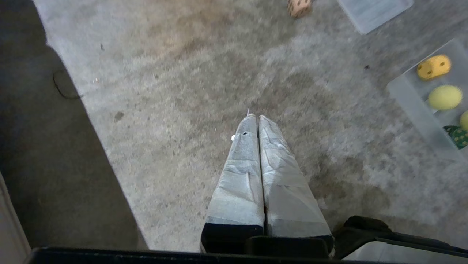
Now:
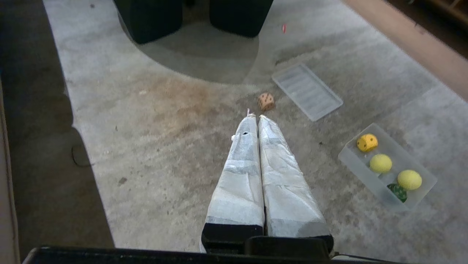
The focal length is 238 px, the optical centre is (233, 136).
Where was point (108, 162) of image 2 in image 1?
[99, 92]
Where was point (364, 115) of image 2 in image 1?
[439, 23]
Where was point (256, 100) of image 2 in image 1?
[285, 2]
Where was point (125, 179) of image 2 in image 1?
[122, 114]
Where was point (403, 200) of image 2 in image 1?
[461, 147]
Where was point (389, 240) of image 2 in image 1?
[426, 189]
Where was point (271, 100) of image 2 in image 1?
[307, 3]
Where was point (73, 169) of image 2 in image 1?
[60, 102]
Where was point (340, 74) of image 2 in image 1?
out of view
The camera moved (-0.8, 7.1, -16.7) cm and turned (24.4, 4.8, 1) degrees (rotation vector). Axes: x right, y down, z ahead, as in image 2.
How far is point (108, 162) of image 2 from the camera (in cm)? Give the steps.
Same point in image 1: (99, 92)
Lens distortion: small
With the camera's turn undone = (99, 92) rotated by (-24.4, -4.8, -1) degrees = (69, 198)
Parallax in x = 69 − 108 = -39 px
Pixels from centre = 69 − 233 = -164 px
Depth = (focal length × move right − pixels from centre × move ahead) ÷ parallax = (238 × (-0.8) − (-164) × (-16.7)) ÷ (-39) = (-190.4 − 2738.8) ÷ (-39) = -2929.2 ÷ (-39) = 75.1 cm
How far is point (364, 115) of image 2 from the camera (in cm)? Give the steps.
Same point in image 1: (439, 23)
Lens distortion: small
With the camera's turn undone = (439, 23) rotated by (-24.4, -4.8, -1) degrees = (389, 132)
Parallax in x = 389 − 364 = 25 px
Pixels from centre = 389 − 233 = 156 px
Depth = (focal length × move right − pixels from centre × move ahead) ÷ parallax = (238 × (-0.8) − 156 × (-16.7)) ÷ 25 = (-190.4 − (-2605.2)) ÷ 25 = 2414.8 ÷ 25 = 96.6 cm
